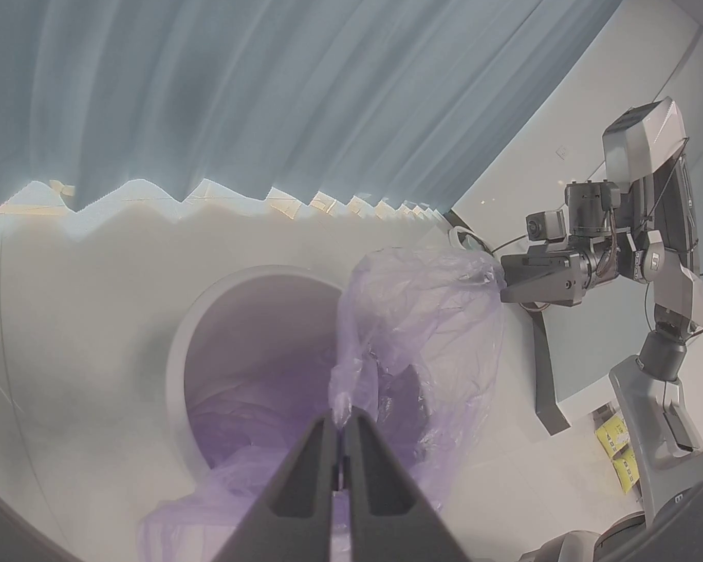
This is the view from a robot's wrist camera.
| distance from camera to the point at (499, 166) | 166.0 centimeters |
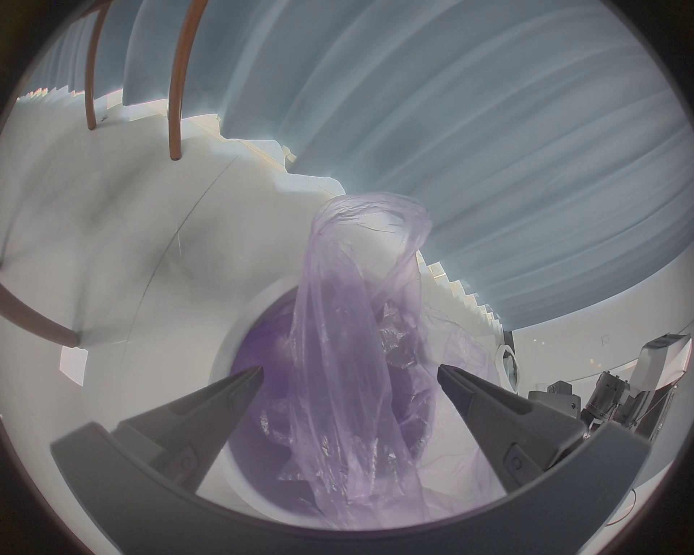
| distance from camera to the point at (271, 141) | 44.5 centimeters |
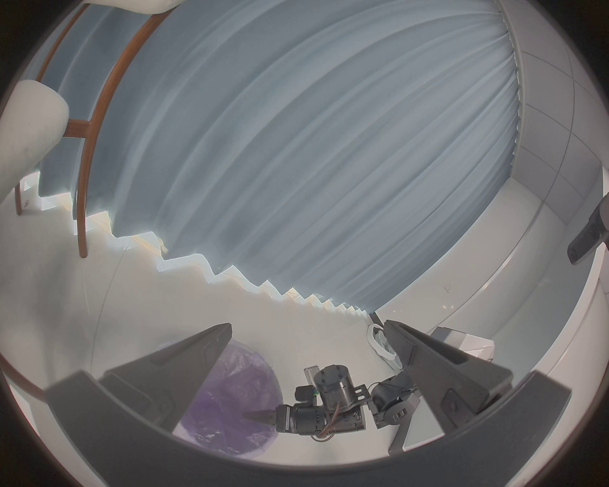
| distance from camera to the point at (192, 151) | 35.9 centimeters |
